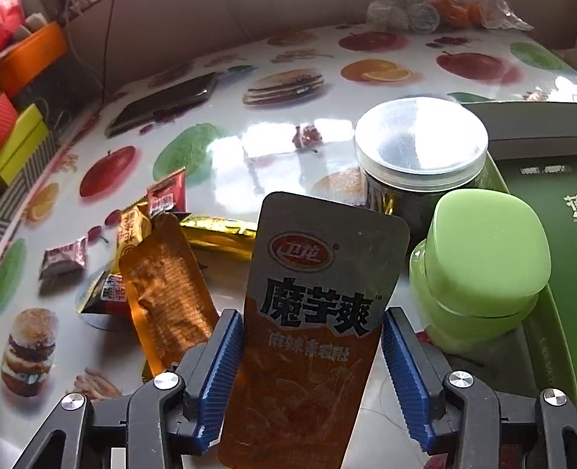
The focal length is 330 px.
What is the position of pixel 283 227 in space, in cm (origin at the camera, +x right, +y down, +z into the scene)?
(-0.2, -0.2, 11.1)

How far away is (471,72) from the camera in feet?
0.94

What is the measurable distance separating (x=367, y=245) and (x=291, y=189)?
138 mm

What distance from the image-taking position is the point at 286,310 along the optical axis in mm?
114

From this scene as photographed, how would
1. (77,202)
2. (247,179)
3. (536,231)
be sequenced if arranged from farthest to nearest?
(77,202), (247,179), (536,231)

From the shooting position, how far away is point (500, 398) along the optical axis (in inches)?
2.63

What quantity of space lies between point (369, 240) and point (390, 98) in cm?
23.0

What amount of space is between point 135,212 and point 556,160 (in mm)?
328

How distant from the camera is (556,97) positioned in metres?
0.23

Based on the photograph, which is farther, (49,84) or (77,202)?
(49,84)

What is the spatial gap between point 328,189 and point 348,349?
0.447ft

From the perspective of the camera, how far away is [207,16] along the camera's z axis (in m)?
0.49

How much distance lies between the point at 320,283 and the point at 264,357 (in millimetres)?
36

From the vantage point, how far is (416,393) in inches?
2.91

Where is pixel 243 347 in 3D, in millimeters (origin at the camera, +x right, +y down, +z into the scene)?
(-17, 42, 117)

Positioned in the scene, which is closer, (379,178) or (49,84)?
(379,178)

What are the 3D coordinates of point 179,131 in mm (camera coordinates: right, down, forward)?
(-123, -114, 344)

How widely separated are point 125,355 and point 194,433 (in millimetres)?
148

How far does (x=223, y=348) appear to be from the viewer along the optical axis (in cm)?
9.8

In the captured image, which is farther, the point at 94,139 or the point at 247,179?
the point at 94,139

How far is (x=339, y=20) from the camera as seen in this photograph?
0.48 meters

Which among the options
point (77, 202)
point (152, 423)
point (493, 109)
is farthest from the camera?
point (77, 202)

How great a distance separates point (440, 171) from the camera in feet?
0.44
